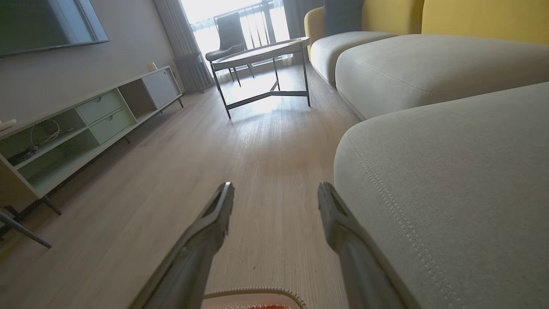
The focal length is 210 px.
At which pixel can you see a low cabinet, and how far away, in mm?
(85, 124), 1378 mm

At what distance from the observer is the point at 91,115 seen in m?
1.43
